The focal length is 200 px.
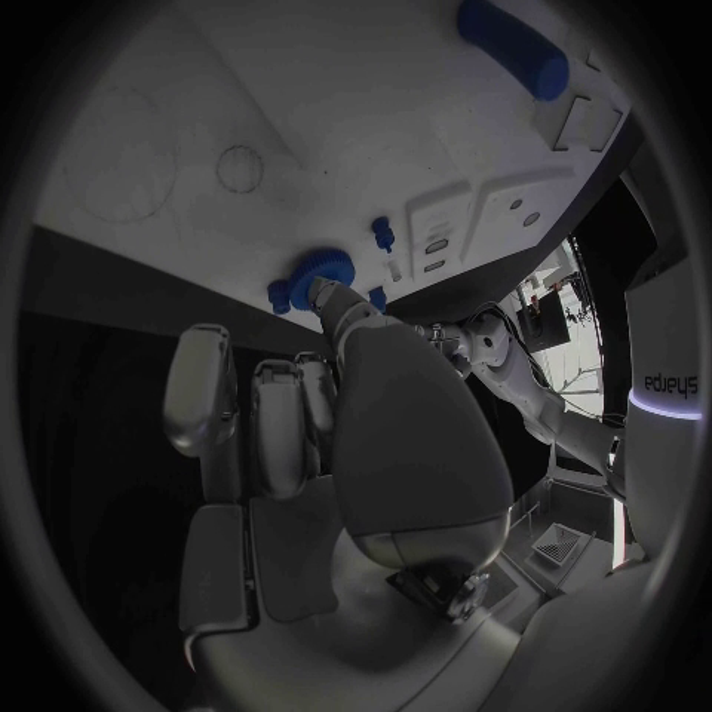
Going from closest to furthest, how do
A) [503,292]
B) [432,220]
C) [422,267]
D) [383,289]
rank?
[432,220] < [422,267] < [383,289] < [503,292]

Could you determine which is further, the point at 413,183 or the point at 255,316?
the point at 255,316

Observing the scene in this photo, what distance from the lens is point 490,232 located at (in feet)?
0.549

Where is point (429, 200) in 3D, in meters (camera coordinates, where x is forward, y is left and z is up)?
(0.123, -0.057, 0.090)

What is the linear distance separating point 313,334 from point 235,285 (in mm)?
186

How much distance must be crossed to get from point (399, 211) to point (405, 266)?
0.265 ft

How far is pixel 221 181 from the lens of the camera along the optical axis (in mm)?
72

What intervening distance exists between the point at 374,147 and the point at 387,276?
0.476ft

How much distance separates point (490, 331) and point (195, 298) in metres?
0.448

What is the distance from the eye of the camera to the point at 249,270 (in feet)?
0.459

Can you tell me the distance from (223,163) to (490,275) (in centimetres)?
39.9

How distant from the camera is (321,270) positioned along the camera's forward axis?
150mm

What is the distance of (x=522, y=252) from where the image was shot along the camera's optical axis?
24.4 cm

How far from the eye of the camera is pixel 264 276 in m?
0.154

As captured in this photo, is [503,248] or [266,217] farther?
[503,248]

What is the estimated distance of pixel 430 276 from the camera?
9.71 inches

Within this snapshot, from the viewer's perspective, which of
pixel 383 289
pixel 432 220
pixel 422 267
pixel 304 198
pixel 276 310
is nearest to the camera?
pixel 304 198

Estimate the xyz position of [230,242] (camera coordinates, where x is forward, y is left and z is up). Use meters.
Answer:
(0.109, 0.079, 0.059)

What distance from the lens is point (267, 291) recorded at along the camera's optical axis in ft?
0.552

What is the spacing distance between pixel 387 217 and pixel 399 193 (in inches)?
0.80

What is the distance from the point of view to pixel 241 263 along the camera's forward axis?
12.9 centimetres

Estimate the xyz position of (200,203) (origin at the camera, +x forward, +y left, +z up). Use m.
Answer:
(0.076, 0.080, 0.064)

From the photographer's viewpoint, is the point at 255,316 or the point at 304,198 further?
the point at 255,316
